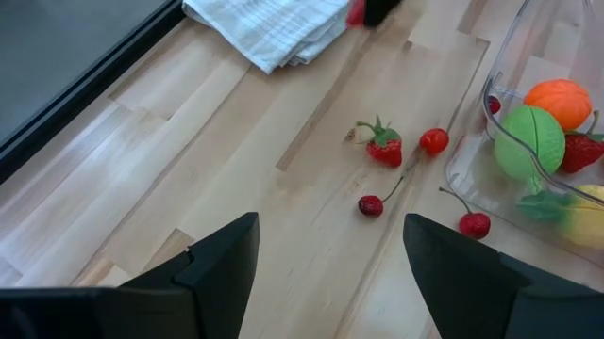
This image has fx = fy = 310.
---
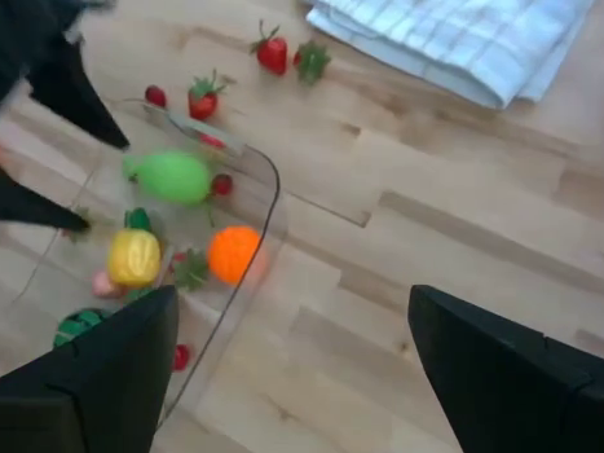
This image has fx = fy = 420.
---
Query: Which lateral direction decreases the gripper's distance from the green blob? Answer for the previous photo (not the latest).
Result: right
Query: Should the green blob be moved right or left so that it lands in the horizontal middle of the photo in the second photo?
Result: right
